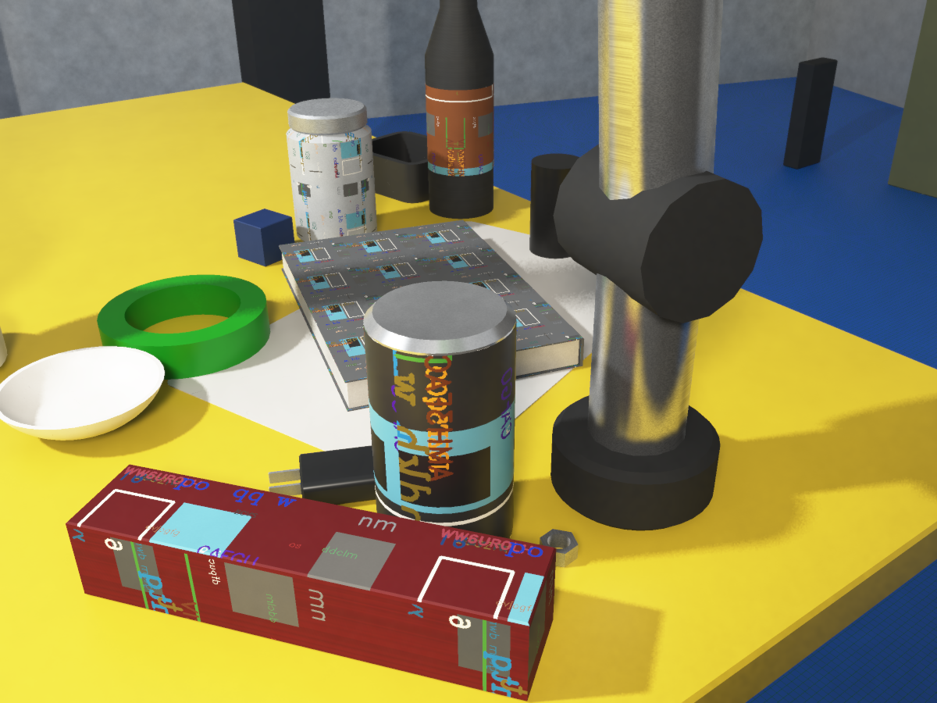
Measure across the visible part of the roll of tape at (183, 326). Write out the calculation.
Actual size ≈ 10.6 cm
Opposite edges: (101, 338), (268, 315)
Size in pixels = sqrt((268 - 101)^2 + (338 - 315)^2) = 169 px
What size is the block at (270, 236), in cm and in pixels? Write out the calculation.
Actual size ≈ 4.7 cm
Opposite edges: (236, 241), (293, 233)
Size in pixels = sqrt((293 - 236)^2 + (241 - 233)^2) = 58 px
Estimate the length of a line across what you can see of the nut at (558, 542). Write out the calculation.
Actual size ≈ 1.8 cm
Opposite edges: (549, 530), (572, 561)
Size in pixels = sqrt((572 - 549)^2 + (561 - 530)^2) = 39 px
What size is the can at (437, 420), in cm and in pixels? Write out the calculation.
Actual size ≈ 10.8 cm
Opposite edges: (436, 524), (440, 281)
Size in pixels = sqrt((440 - 436)^2 + (524 - 281)^2) = 243 px
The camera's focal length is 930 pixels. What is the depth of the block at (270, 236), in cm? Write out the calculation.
Distance = focal length * actual size / size in pixels = 930 * 4.7 / 58 = 75.4 cm
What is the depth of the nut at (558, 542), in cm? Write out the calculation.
Distance = focal length * actual size / size in pixels = 930 * 1.8 / 39 = 42.9 cm
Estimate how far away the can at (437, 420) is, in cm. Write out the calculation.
Distance = focal length * actual size / size in pixels = 930 * 10.8 / 243 = 41.3 cm
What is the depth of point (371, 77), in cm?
401.1
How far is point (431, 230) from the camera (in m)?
0.756
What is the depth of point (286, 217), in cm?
75.2
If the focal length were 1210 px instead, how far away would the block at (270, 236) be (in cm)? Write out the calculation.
Distance = focal length * actual size / size in pixels = 1210 * 4.7 / 58 = 98.1 cm
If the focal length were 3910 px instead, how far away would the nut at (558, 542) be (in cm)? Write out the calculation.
Distance = focal length * actual size / size in pixels = 3910 * 1.8 / 39 = 180.5 cm
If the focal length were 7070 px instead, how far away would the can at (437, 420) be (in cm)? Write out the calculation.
Distance = focal length * actual size / size in pixels = 7070 * 10.8 / 243 = 314.2 cm
